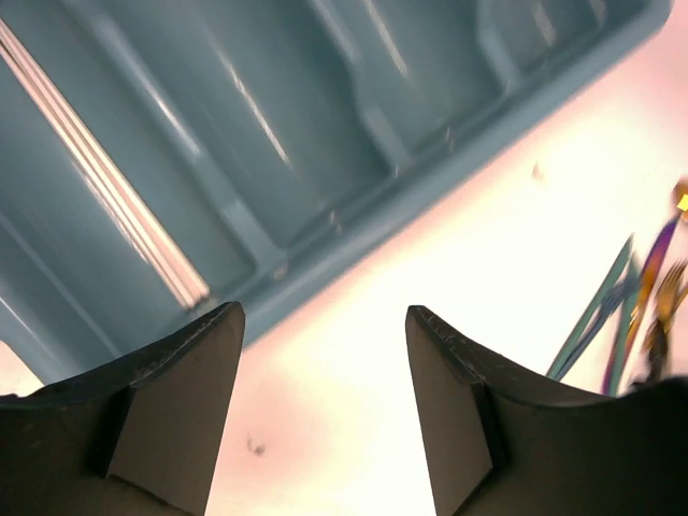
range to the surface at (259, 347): 0.333 m.
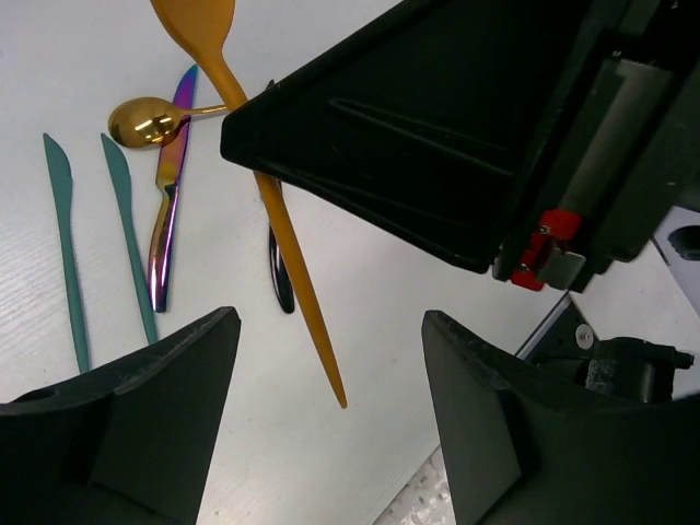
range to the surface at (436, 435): 0.408 m.
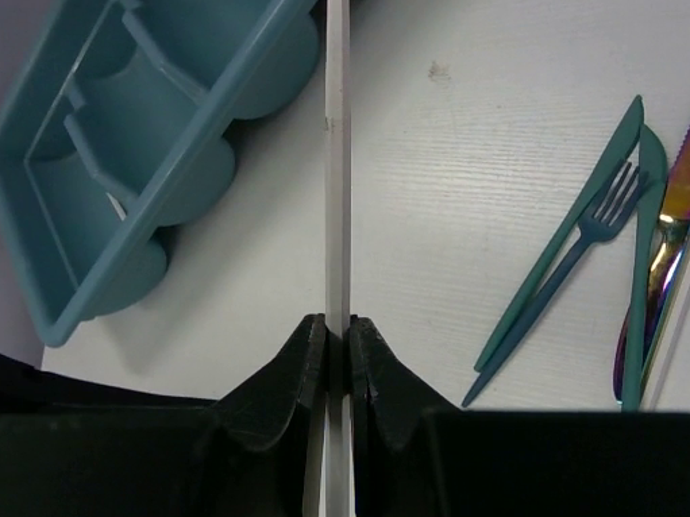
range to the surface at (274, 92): 0.417 m.
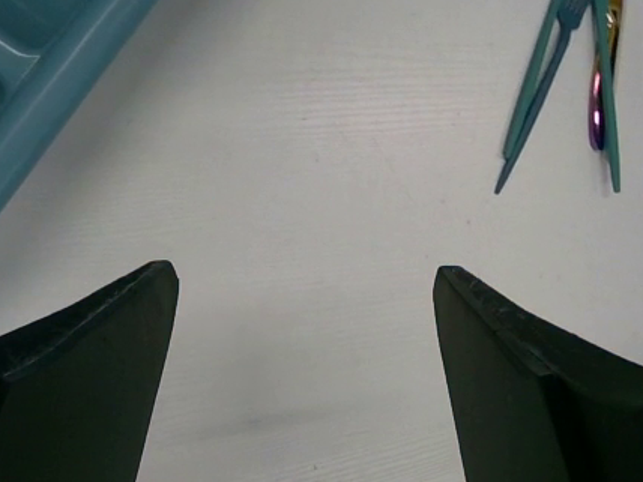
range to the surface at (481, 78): 0.391 m.
